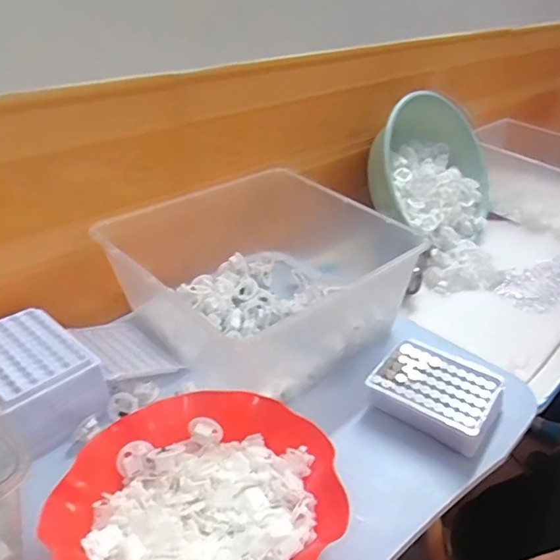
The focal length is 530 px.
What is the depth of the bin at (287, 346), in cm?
67.4
